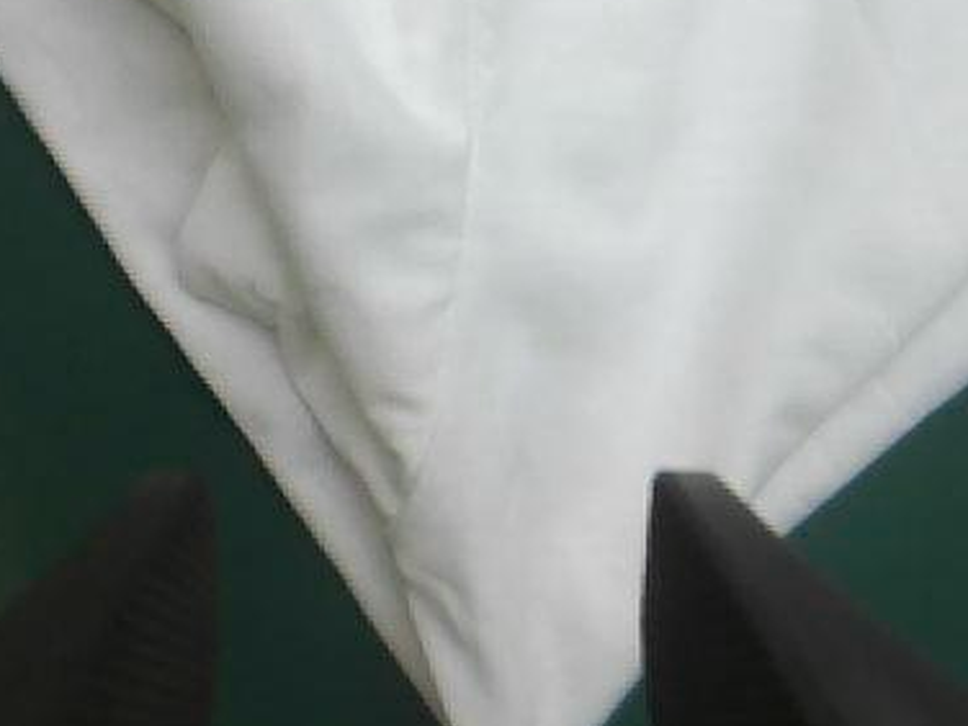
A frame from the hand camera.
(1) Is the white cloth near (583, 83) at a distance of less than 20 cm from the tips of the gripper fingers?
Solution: yep
